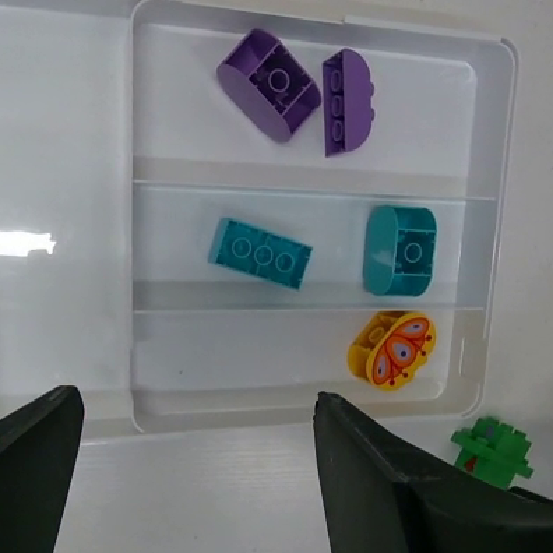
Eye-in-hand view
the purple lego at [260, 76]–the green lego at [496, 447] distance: 34 centimeters
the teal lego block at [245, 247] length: 7 centimeters
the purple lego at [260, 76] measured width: 6 centimeters
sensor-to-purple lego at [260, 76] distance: 33 centimeters
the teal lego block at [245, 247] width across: 3 centimeters
